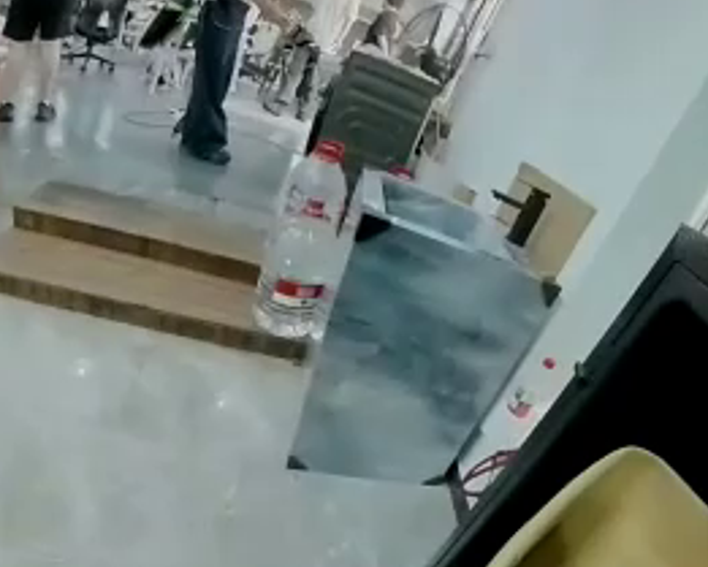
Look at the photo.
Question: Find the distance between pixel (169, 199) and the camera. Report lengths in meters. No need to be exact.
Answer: 2.1m.

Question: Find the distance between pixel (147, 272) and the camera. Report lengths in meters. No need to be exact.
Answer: 1.8m.

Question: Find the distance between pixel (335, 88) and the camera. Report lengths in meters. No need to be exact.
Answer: 2.1m.

